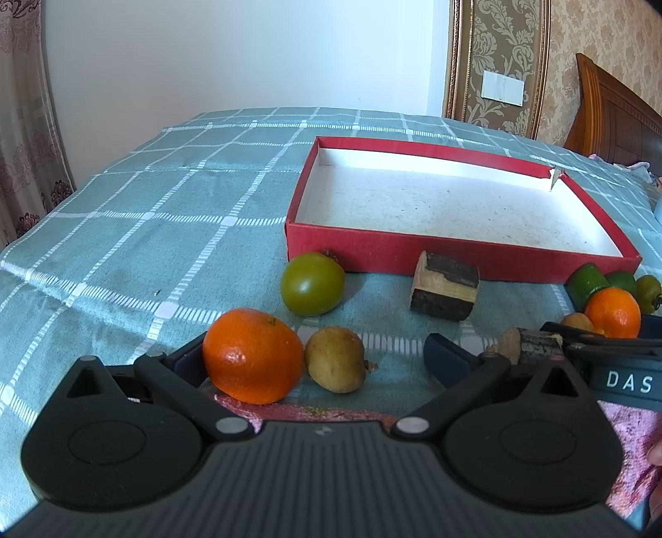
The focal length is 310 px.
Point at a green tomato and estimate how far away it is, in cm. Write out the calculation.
Location: (311, 281)
Edges: (280, 284), (344, 284)
Span in the image = 344 - 280 = 64 px
Physical span ≈ 3.3 cm
Depth = focal length × physical span / span in the image = 310 × 3.3 / 64 = 16.0 cm
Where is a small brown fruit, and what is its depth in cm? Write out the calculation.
Location: (334, 351)
Edges: (305, 363), (363, 357)
Span in the image = √((363 - 305)² + (363 - 357)²) = 58 px
Physical span ≈ 2.4 cm
Depth = focal length × physical span / span in the image = 310 × 2.4 / 58 = 12.8 cm
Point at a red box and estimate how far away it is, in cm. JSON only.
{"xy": [377, 200], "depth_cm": 26.8}
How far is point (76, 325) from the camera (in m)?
0.153
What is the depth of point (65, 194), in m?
0.759
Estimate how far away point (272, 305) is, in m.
0.176
